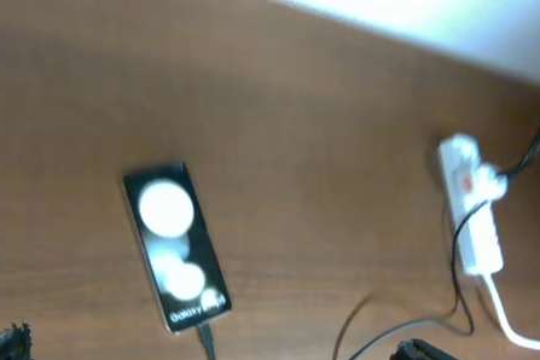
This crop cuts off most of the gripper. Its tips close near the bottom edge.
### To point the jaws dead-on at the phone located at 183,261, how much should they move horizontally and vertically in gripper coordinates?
left by 1.4 in and down by 5.4 in

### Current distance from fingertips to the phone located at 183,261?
11.6 in

